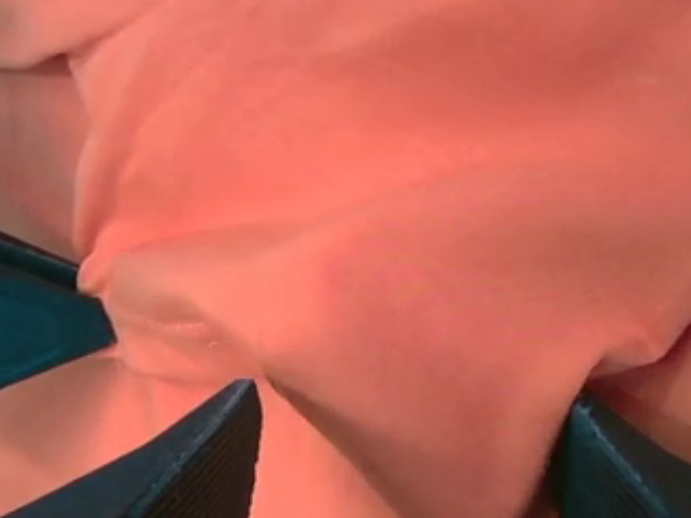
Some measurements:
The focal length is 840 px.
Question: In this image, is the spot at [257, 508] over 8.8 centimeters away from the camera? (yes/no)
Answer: yes

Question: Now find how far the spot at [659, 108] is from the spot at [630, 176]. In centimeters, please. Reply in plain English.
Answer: About 1.2 centimeters, straight-line.

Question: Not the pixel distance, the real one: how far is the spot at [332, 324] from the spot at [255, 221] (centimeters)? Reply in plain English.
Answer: I'd say 4.6 centimeters.

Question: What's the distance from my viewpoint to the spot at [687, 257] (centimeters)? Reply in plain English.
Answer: 12.4 centimeters or so.

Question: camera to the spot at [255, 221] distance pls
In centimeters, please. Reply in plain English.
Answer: Approximately 18.5 centimeters.

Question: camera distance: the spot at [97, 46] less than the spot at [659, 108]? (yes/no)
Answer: no

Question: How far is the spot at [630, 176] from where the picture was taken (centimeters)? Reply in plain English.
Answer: Somewhere near 13.0 centimeters.

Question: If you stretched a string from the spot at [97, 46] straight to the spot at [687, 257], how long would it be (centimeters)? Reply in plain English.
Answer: Roughly 15.0 centimeters.

